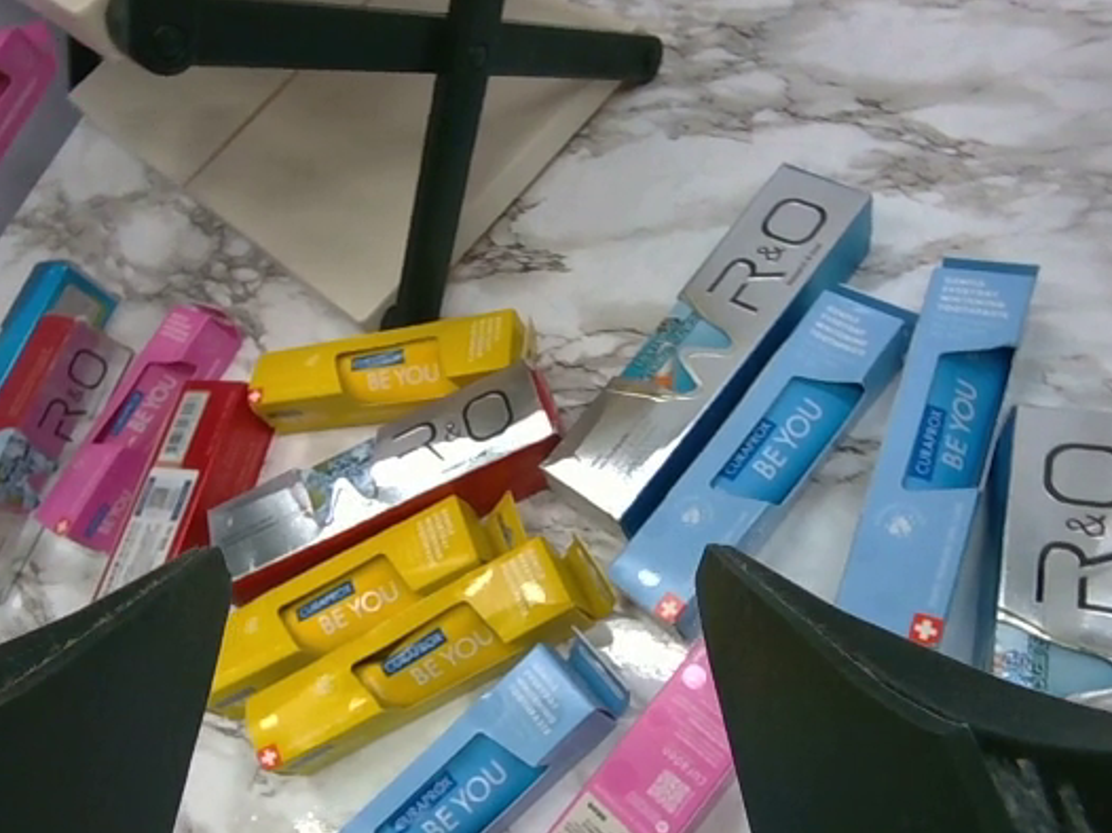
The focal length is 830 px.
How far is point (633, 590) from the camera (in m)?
0.337
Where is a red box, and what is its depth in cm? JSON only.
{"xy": [212, 453], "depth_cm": 45.2}
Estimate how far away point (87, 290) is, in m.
0.590
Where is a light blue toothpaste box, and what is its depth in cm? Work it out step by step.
Location: (846, 352)
Edges: (645, 610), (883, 302)
Size in pixels = √((883 - 645)² + (610 - 302)²) = 389 px
True size ≈ 16.5 cm
Distance = focal length · true size / size in pixels = 830 · 16.5 / 389 = 35.2 cm
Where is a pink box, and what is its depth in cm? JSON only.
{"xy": [647, 796], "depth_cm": 30.2}
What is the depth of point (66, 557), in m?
0.522
